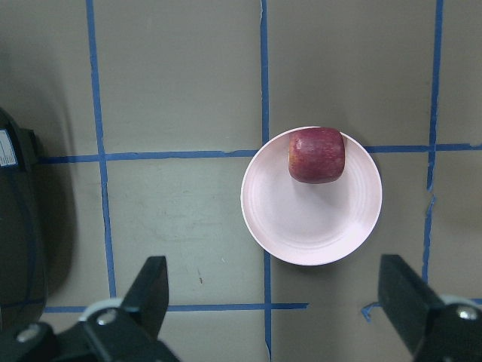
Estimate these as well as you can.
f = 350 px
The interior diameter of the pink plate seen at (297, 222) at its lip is 18.3 centimeters.
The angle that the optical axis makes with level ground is 81 degrees.
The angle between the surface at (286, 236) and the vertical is 74 degrees.
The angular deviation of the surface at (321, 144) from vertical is 59 degrees.
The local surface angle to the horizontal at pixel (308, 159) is 22 degrees.
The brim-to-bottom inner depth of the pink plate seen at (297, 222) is 2.3 centimeters.
